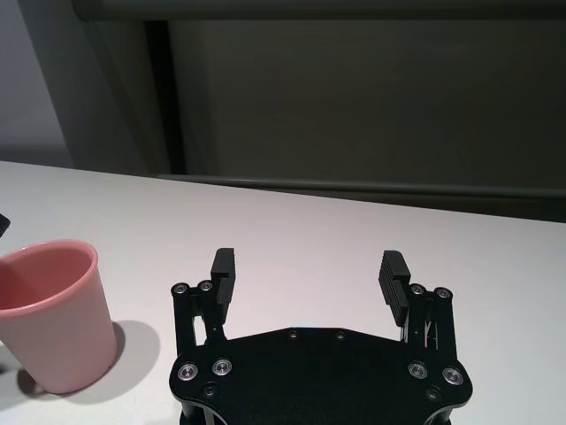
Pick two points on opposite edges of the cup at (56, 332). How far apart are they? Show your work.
Physical span ≈ 9.9 cm
Edges: (37, 244), (70, 392)
Span in pixels = √((70 − 37)² + (392 − 244)²) = 152 px
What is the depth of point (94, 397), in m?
0.225
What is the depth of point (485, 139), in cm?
87.1
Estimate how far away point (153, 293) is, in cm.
30.8
